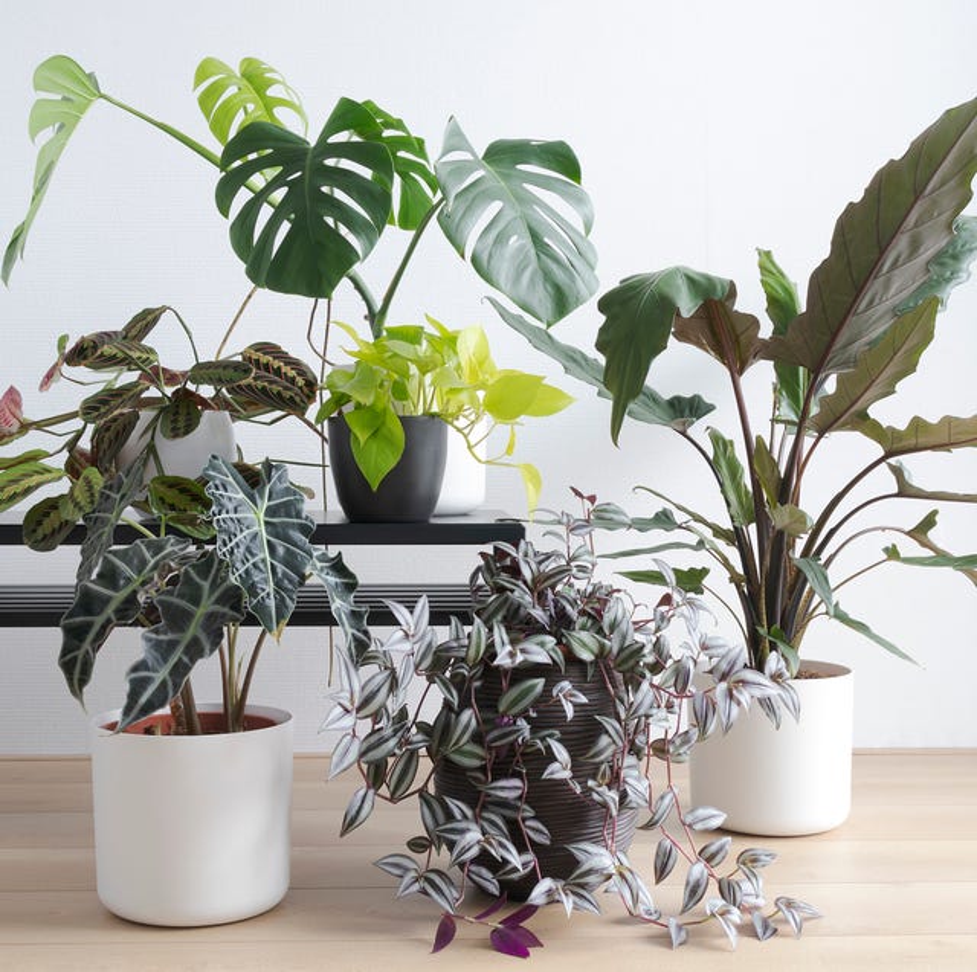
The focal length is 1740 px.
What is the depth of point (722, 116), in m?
2.29
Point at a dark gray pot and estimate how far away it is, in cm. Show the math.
Position in the image: (399, 482)
Opposite edges: (336, 490), (446, 453)
Size in the image = √((446 − 336)² + (490 − 453)²) = 116 px
Actual size ≈ 11.9 cm
Distance = focal length × actual size ÷ size in the image = 1740 × 11.9 ÷ 116 = 178.5 cm
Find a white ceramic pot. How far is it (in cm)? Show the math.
Position in the image: (193, 821)
Opposite edges: (99, 897), (292, 736)
Size in the image = √((292 − 99)² + (897 − 736)²) = 251 px
Actual size ≈ 22.2 cm
Distance = focal length × actual size ÷ size in the image = 1740 × 22.2 ÷ 251 = 153.9 cm
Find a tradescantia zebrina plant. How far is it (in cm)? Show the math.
Position in the image: (554, 751)
Opposite edges: (353, 646), (815, 911)
Size in the image = √((815 − 353)² + (911 − 646)²) = 533 px
Actual size ≈ 48.6 cm
Distance = focal length × actual size ÷ size in the image = 1740 × 48.6 ÷ 533 = 158.7 cm
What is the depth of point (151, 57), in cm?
223.1
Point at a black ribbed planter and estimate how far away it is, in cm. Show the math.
Position in the image: (539, 791)
Opposite edges: (524, 897), (551, 669)
Size in the image = √((551 − 524)² + (897 − 669)²) = 230 px
Actual size ≈ 21.0 cm
Distance = focal length × actual size ÷ size in the image = 1740 × 21.0 ÷ 230 = 158.9 cm
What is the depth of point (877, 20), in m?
2.29
